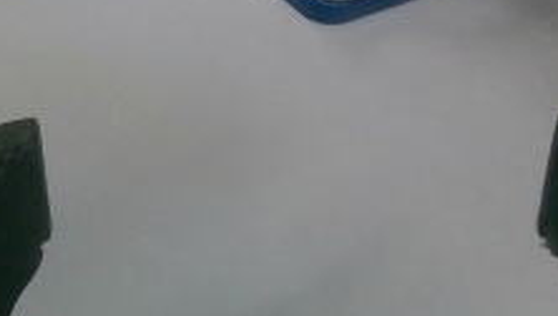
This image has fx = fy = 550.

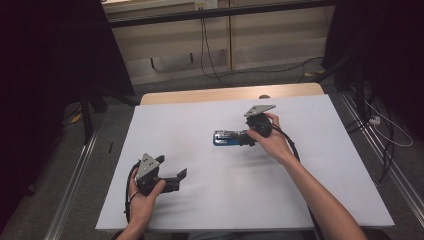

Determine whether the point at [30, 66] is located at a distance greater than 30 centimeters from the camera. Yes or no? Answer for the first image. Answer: No.
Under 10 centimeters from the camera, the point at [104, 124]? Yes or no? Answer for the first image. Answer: No.
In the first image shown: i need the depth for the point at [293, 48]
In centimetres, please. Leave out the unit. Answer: 24.1
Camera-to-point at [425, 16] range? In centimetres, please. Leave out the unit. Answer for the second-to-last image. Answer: 26.9
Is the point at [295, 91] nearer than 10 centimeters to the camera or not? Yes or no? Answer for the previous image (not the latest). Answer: No.
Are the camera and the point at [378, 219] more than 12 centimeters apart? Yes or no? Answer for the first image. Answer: Yes.
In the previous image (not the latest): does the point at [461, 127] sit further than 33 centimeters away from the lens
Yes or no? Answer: No.
